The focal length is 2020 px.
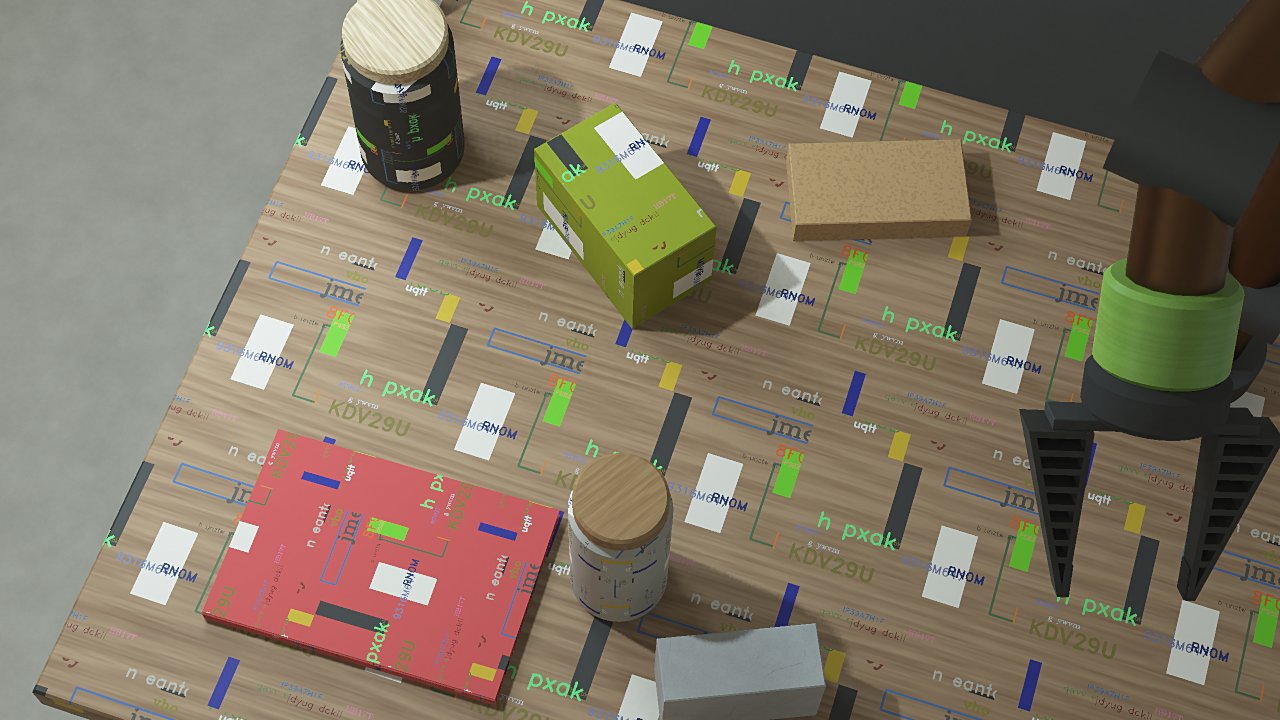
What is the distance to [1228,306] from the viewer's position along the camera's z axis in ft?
3.11

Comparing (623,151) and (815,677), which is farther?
(623,151)

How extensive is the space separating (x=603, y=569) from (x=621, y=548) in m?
0.04

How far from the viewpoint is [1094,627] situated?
1337mm

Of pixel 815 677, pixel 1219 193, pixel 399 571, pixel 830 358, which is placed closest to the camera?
pixel 1219 193

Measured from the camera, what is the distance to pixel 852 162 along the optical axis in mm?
1463

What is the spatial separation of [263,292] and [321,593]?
0.775ft

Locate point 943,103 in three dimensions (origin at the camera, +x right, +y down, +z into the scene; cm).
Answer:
(22.8, -19.3, 151.7)

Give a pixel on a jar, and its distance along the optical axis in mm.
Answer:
[619, 536], 1205 mm

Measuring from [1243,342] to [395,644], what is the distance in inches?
23.55

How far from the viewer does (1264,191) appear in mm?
1238

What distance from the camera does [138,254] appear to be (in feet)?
7.36

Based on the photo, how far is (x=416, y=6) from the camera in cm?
136.2

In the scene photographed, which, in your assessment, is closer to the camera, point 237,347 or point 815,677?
point 815,677

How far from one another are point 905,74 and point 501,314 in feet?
2.60

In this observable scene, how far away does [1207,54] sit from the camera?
936 millimetres

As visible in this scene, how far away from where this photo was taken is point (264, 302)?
1431mm

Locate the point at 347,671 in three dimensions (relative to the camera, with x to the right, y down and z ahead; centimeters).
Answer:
(-19.0, 20.3, 131.4)

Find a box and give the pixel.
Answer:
(877, 190)
